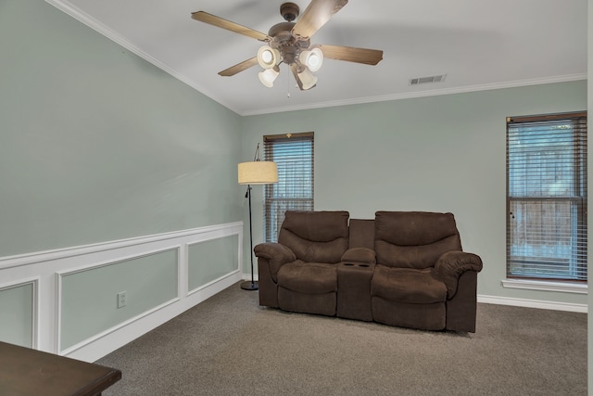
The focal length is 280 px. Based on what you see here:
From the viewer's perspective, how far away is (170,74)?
9.46 ft

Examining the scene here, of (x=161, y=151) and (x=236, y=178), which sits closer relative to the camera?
(x=161, y=151)

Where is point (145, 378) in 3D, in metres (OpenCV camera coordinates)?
(-1.02, 1.21, 1.90)

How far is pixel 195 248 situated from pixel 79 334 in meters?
1.36

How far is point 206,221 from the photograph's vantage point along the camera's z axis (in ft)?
11.3

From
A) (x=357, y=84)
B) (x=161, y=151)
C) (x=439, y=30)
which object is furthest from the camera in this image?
(x=357, y=84)

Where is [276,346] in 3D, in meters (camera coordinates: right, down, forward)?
(-0.16, 1.22, 2.32)

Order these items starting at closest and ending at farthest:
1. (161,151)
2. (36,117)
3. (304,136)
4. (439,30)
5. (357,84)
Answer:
(36,117) < (439,30) < (161,151) < (357,84) < (304,136)

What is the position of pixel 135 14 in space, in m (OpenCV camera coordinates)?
(-1.17, -1.33, 2.05)

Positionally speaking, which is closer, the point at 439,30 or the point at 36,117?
the point at 36,117

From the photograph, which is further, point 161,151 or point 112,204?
point 161,151

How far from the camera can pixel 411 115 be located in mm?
3621

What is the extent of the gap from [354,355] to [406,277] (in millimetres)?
914

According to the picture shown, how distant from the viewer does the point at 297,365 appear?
2.05m

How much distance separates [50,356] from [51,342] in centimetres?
147

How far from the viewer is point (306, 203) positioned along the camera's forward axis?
4113 mm

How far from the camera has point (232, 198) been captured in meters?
4.04

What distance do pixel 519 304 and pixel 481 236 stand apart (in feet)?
2.77

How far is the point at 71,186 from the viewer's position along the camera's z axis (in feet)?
6.50

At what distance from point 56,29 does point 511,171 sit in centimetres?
445

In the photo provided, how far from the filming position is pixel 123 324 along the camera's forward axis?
234 cm

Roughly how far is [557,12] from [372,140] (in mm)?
2012

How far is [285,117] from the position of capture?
414 cm
